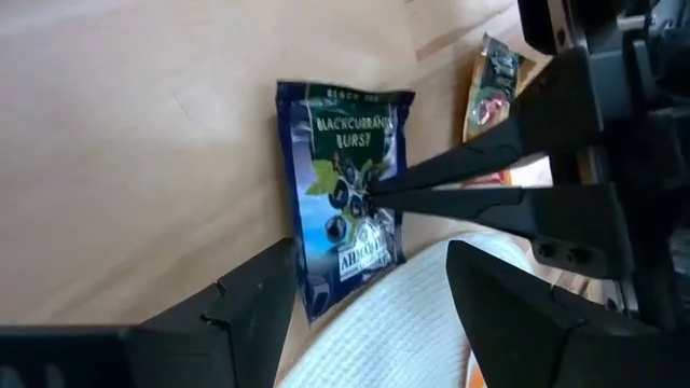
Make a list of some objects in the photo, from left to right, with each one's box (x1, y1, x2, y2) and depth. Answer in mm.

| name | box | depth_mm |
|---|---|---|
| blue tea bag packet | [276, 82, 414, 321] | 117 |
| white textured cloth | [278, 232, 533, 388] | 168 |

